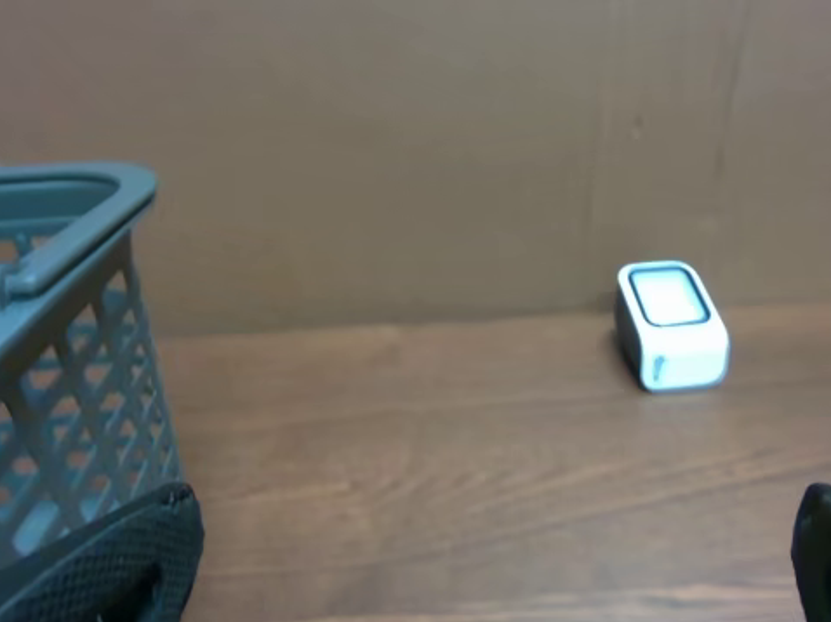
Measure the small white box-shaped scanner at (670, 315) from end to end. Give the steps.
True size ≈ 14.2 cm
Edges: (666, 262), (677, 390)
Apparent size = √((677 - 666)² + (390 - 262)²) = 128 px
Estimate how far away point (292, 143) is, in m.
0.61
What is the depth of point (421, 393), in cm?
58.9
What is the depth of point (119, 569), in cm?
7.3
